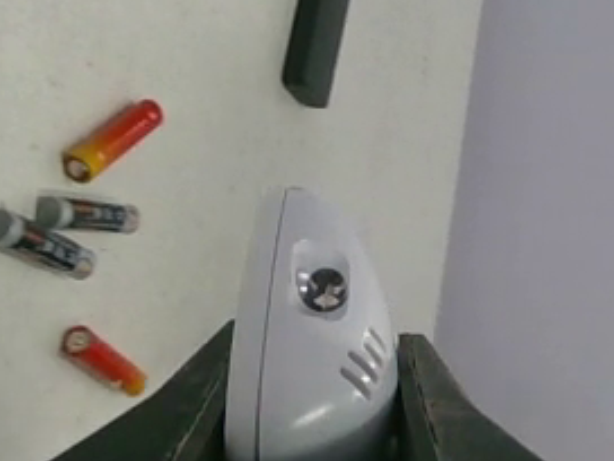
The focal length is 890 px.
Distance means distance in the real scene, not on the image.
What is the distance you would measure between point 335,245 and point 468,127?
0.753 metres

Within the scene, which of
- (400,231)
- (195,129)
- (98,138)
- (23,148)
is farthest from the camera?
(400,231)

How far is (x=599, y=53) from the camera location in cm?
81.4

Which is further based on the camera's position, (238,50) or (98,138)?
(238,50)

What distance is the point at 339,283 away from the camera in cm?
11.9

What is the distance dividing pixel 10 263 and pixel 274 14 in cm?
18.8

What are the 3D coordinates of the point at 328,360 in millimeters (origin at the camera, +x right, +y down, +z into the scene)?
(3, 16, 110)

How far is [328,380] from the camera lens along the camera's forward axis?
109 millimetres

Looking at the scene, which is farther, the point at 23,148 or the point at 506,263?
the point at 506,263

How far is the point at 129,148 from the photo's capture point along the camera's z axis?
284 millimetres

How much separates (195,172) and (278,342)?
0.239 m

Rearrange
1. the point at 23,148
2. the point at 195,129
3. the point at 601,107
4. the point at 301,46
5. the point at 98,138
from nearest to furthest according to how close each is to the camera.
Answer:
the point at 23,148 → the point at 98,138 → the point at 195,129 → the point at 301,46 → the point at 601,107

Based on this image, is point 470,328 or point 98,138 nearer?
point 98,138

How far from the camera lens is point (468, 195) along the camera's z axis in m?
0.849

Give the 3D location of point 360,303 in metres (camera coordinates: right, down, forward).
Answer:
(0.007, 0.010, 0.117)

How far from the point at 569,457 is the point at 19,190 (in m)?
0.676

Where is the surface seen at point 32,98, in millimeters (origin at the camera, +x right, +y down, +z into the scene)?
(-75, -36, 249)

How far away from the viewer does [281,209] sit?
0.410ft

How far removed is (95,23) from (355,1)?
242 mm

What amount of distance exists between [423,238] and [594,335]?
0.206m

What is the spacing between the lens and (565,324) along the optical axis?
810 mm

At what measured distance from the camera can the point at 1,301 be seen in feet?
0.814

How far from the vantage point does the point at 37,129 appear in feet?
0.829
